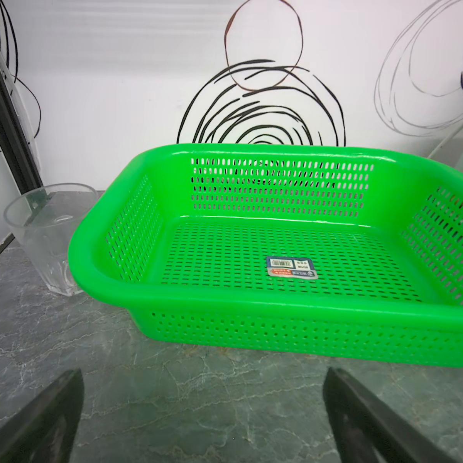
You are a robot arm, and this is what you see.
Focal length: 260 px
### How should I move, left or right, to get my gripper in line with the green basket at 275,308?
Looks like right.

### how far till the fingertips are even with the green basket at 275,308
Estimated 5.2 cm.

